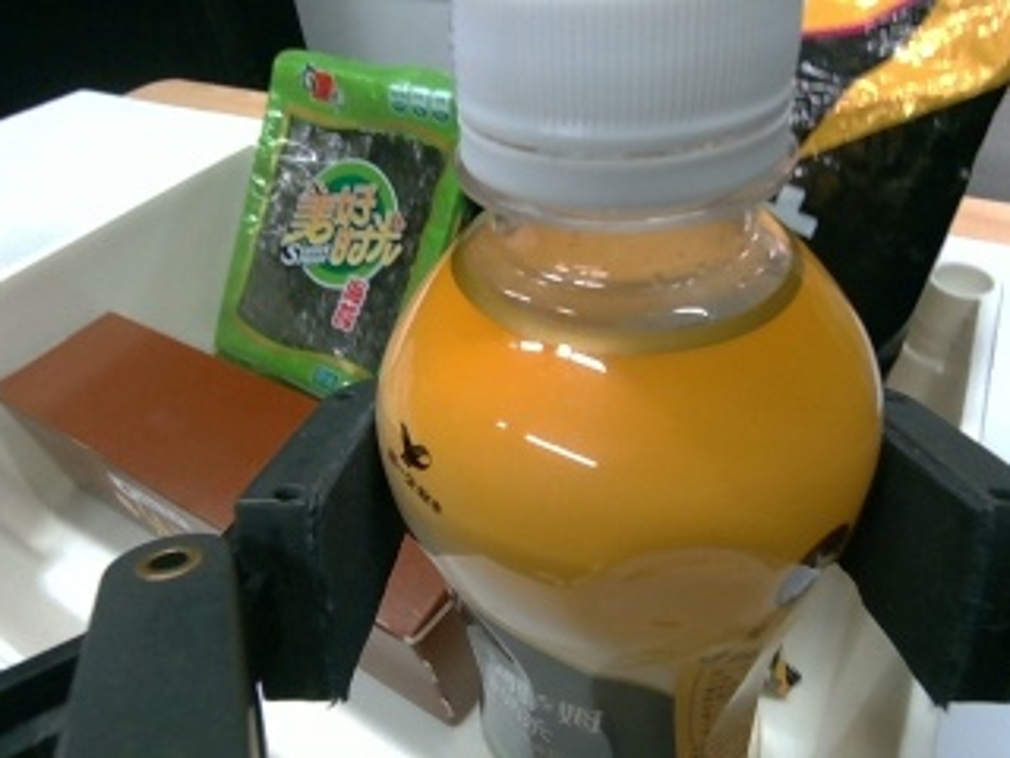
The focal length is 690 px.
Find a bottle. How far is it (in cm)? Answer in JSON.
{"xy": [632, 380], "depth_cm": 6.4}
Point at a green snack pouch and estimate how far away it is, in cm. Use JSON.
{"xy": [351, 206], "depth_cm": 26.2}
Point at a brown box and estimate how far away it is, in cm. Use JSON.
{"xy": [162, 424], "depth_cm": 20.5}
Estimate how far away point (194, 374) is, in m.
0.22
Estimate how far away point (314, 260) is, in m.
0.27
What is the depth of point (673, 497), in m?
0.06
